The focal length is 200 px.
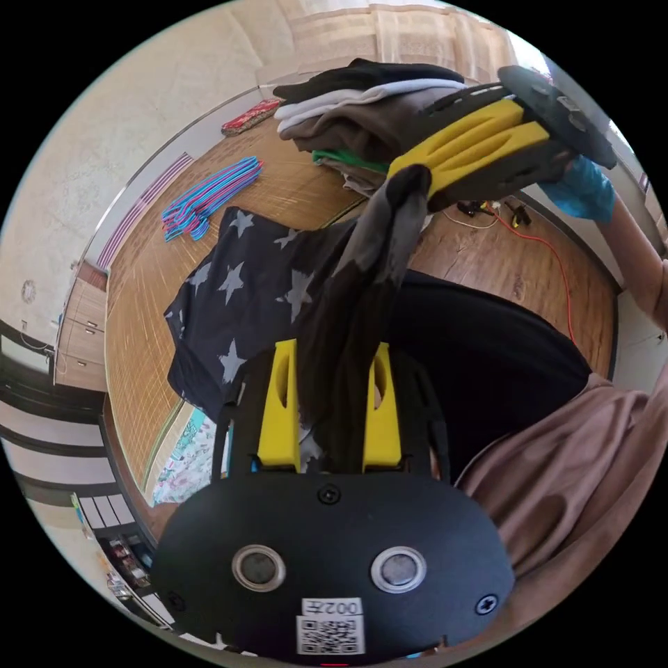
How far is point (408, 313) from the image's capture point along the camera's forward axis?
0.205m

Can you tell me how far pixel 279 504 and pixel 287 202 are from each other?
57.1cm

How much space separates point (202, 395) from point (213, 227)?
0.510 meters

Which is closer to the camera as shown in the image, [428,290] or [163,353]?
[428,290]

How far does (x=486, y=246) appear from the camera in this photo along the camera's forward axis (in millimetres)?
846

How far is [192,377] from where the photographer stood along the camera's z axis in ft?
1.049

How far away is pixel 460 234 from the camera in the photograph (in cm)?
89.7

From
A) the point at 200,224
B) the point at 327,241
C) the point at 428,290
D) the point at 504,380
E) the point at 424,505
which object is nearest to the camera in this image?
the point at 424,505

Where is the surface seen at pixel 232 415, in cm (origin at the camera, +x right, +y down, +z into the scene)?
(-4.4, 3.2, 7.3)

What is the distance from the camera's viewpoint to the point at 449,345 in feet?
0.598

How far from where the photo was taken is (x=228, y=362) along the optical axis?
0.305 meters

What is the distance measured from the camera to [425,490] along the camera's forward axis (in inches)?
1.77

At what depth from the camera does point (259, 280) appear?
33.1cm

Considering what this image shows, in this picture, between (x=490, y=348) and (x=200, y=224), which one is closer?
(x=490, y=348)

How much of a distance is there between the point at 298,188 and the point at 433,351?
53.9 cm

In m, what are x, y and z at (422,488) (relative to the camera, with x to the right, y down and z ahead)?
(0.026, 0.044, 0.046)

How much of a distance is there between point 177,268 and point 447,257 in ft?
3.877

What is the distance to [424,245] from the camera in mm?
929

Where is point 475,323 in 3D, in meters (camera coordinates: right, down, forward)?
(0.147, -0.018, 0.179)

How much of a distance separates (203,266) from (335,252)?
14.33 inches

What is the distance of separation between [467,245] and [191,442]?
1.409 metres

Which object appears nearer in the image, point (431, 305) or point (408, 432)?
point (408, 432)

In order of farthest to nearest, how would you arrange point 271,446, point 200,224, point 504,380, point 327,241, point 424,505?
point 200,224, point 327,241, point 504,380, point 271,446, point 424,505
